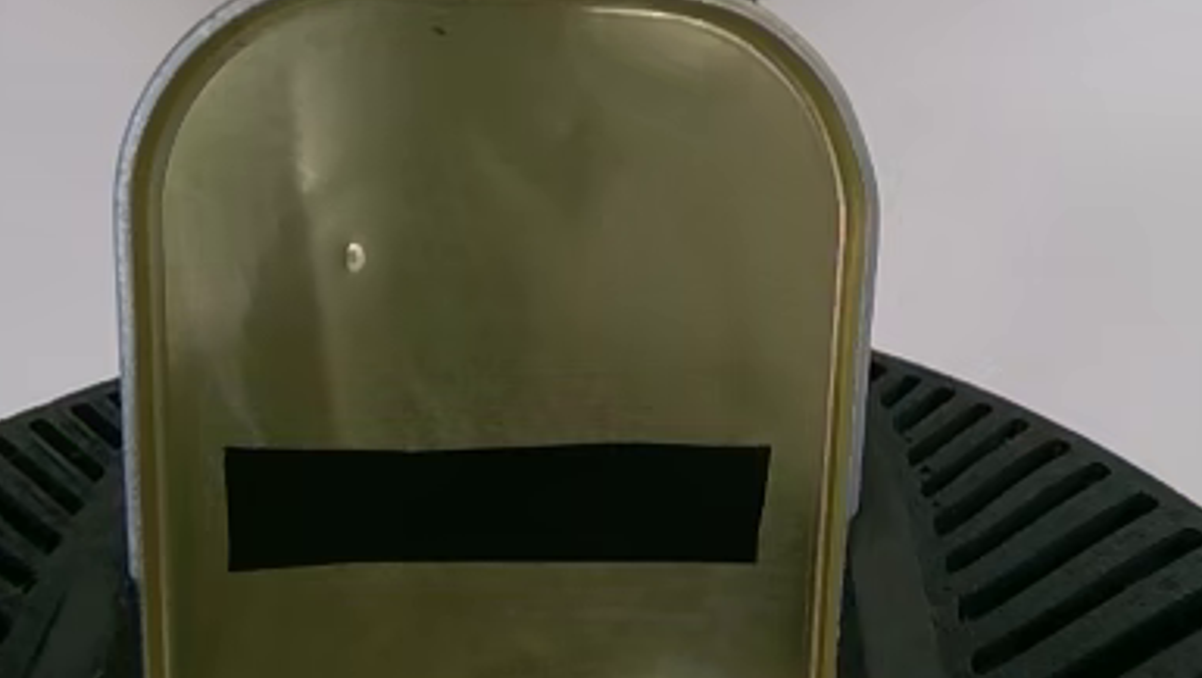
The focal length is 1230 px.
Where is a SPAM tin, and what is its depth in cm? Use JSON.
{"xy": [513, 276], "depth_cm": 9.2}
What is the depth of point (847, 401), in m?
0.095
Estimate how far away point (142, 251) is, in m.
0.089
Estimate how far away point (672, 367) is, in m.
0.094
